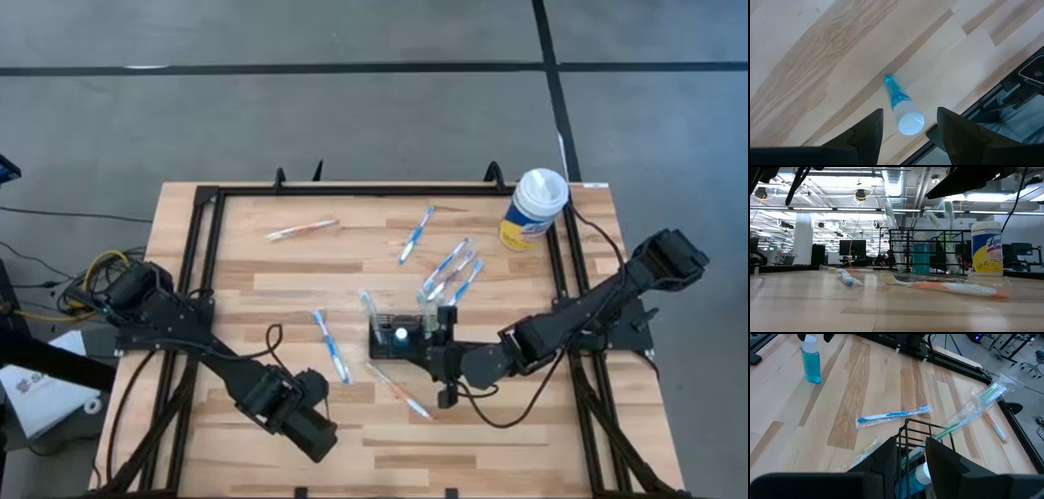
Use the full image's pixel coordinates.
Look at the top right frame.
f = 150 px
The physical length of the white cap at pixel (x=901, y=112) comes to roughly 0.029 meters.
The white cap at pixel (x=901, y=112) measures 0.020 meters across.
